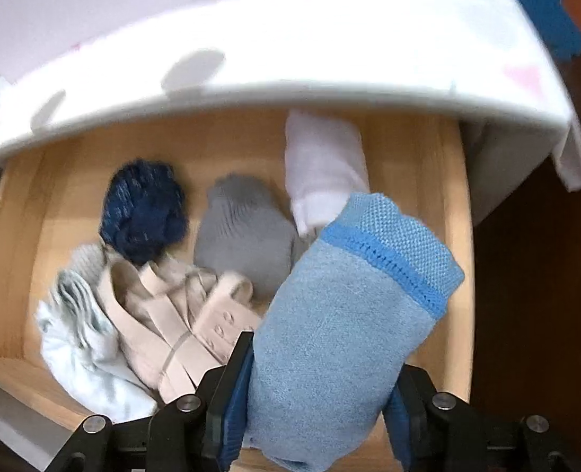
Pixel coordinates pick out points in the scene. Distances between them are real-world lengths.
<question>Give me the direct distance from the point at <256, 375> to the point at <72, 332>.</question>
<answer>14 centimeters.</answer>
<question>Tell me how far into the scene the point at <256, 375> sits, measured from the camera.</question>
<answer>9 centimeters.</answer>
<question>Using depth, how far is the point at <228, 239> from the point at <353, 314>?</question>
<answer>15 centimeters.</answer>
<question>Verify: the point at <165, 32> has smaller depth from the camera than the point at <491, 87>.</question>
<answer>No.</answer>
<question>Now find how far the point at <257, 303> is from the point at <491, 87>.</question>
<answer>19 centimeters.</answer>
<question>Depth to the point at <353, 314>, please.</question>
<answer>8 centimeters.</answer>
